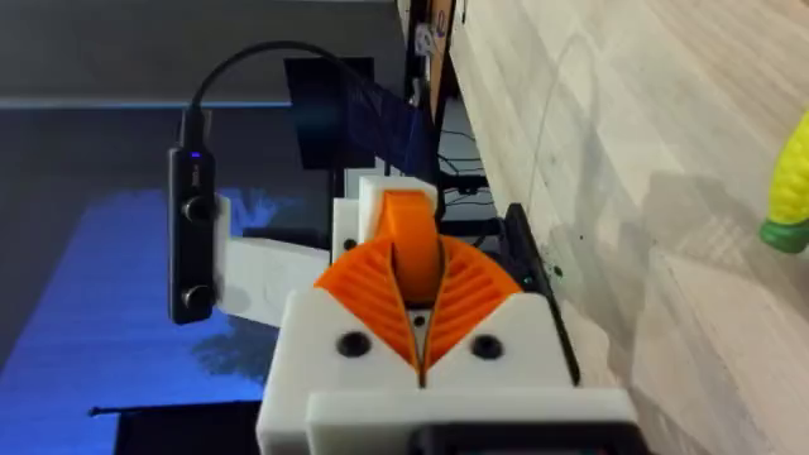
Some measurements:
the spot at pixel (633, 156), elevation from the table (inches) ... 0.0
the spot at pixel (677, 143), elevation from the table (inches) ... 0.0
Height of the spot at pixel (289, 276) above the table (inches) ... 8.9
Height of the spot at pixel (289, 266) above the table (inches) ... 8.8
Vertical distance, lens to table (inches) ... 7.3
